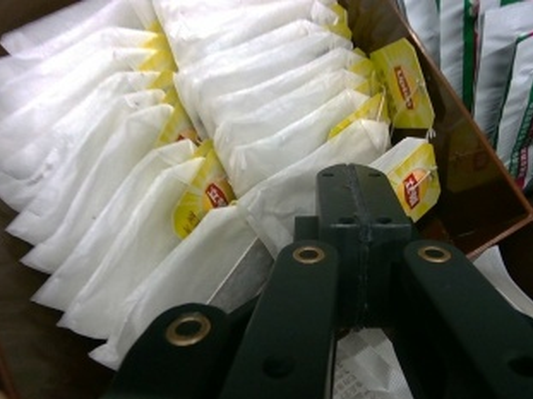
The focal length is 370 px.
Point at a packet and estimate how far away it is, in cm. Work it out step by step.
Position in the image: (77, 254)
Opposite edges: (40, 301), (170, 145)
Apparent span = sqrt((170 - 40)**2 + (301 - 145)**2) = 203 px
Actual span ~ 5.3 cm
Distance from the camera = focal length * actual span / apparent span = 370 * 5.3 / 203 = 9.7 cm
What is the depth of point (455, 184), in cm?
11.9
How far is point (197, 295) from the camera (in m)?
0.108
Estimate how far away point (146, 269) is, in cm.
10.3
